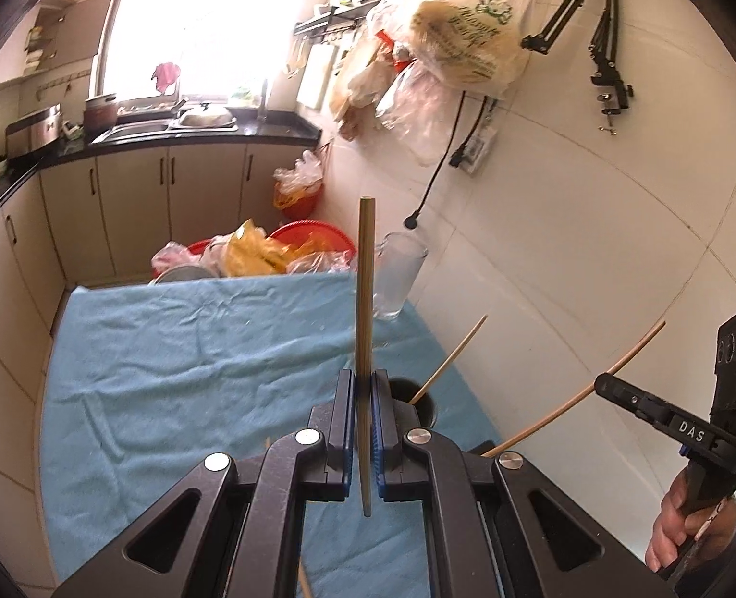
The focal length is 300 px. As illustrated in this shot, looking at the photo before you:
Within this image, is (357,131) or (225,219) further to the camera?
(225,219)

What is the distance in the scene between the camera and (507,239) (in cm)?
52.5

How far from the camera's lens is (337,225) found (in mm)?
1150

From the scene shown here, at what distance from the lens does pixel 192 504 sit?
0.160 ft

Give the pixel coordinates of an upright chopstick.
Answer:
(366, 289)

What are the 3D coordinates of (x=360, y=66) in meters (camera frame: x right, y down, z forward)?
(-0.020, -0.741, 0.727)

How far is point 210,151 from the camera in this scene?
1.039 m

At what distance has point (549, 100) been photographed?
0.368 m

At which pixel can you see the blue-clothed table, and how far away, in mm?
[198, 357], 378 mm

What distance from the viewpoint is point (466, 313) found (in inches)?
25.23

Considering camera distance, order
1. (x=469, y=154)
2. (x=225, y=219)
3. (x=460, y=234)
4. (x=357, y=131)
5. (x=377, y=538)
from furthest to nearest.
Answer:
(x=225, y=219)
(x=357, y=131)
(x=460, y=234)
(x=469, y=154)
(x=377, y=538)

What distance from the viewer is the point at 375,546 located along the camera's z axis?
0.850 ft

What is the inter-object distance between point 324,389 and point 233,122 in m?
1.369

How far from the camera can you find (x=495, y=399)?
1.903 feet

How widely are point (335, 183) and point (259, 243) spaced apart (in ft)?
1.570

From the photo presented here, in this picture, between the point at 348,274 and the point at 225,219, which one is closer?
the point at 348,274

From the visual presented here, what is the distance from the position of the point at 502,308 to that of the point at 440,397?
22.8 cm

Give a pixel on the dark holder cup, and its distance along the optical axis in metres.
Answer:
(426, 407), 0.337 metres

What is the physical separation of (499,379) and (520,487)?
1.913ft

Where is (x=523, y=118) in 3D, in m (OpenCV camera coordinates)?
(0.299, -0.344, 0.429)
